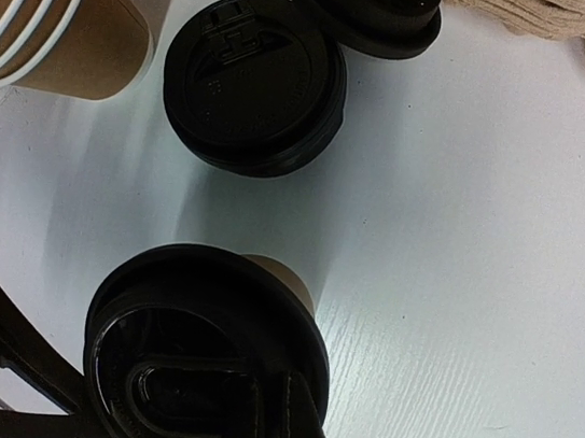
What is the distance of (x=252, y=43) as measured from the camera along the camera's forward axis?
0.158m

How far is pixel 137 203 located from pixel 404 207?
0.503ft

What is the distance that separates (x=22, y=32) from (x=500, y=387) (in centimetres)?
29.9

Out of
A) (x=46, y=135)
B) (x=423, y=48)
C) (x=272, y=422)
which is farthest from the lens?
(x=46, y=135)

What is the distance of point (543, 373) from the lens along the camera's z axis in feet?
0.590

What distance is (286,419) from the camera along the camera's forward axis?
0.073m

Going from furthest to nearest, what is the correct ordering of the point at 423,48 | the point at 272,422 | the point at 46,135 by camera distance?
the point at 46,135 > the point at 423,48 > the point at 272,422

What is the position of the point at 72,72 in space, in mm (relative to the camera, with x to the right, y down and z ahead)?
(-108, -72, 150)

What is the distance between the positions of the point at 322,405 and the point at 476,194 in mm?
138

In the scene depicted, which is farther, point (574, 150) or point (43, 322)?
point (43, 322)

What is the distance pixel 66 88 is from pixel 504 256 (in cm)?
25.5

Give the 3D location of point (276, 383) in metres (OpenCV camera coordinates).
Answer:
(-0.004, 0.045, 0.093)

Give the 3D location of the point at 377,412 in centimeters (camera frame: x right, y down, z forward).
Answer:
(5.1, 11.4, 19.5)

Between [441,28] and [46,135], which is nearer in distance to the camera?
[441,28]

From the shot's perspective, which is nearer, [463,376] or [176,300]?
[176,300]

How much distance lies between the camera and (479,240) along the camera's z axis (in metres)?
0.184

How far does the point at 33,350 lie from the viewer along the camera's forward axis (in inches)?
4.08

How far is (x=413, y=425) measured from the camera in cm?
19.2

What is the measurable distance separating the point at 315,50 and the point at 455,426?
0.736ft

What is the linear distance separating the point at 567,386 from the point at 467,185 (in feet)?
0.499

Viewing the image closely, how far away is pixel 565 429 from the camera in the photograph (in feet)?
0.583

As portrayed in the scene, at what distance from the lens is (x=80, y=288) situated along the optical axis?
218 millimetres

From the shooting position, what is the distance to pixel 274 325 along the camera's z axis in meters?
0.101
